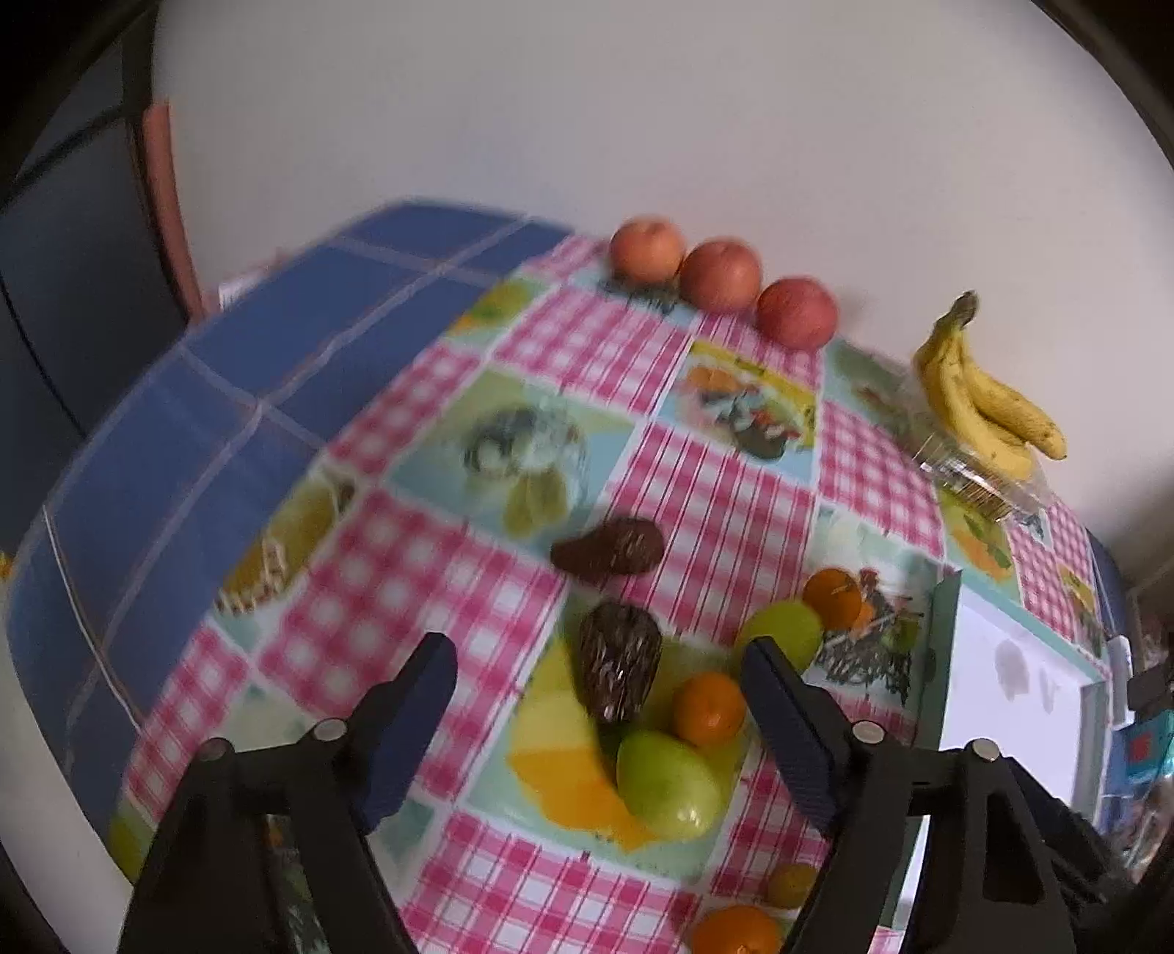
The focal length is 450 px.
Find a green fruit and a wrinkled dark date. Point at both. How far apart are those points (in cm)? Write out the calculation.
Green fruit: pixel (666, 783), depth ≈ 14.9 cm
Wrinkled dark date: pixel (617, 634), depth ≈ 18.2 cm
Gap across the image ≈ 5.6 cm
Depth gap = 18.2 - 14.9 = 3.3 cm
Total distance = sqrt(gap across the image^2 + depth gap^2) = sqrt(5.6^2 + 3.3^2) = 6.5 cm
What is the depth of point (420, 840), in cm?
14.7
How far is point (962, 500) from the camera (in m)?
0.306
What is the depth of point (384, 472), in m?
0.239
